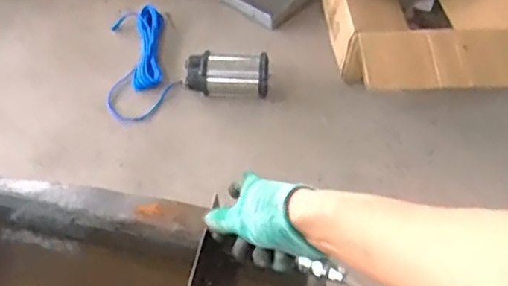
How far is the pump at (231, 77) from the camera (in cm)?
177.1
